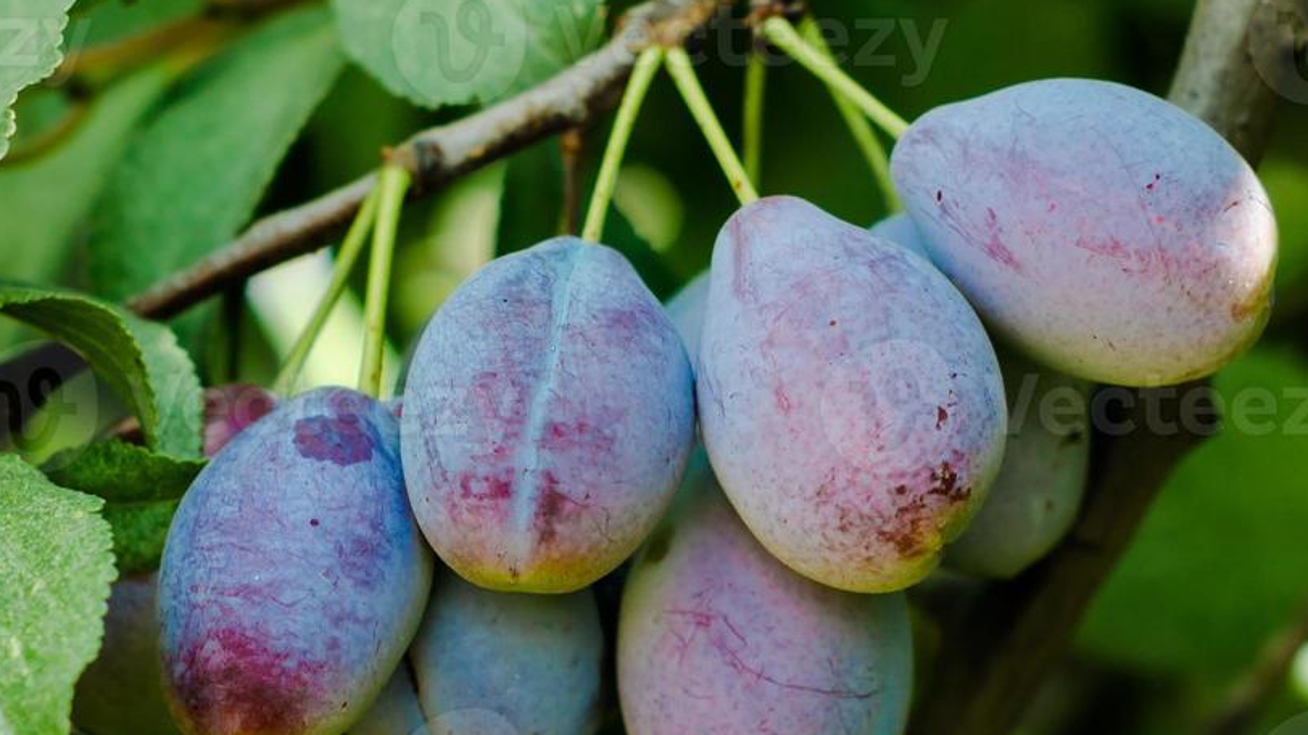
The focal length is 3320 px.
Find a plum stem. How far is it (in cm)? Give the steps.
Position in the image: (380, 273)
Endpoints: (369, 397), (393, 163)
Size in the image = sqrt((393 - 369)^2 + (397 - 163)^2) = 235 px
Real size: about 2.7 cm
Depth = focal length * real size / size in the image = 3320 * 2.7 / 235 = 38.1 cm
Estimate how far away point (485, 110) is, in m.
0.399
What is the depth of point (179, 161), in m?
0.447
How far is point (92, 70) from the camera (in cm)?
48.5
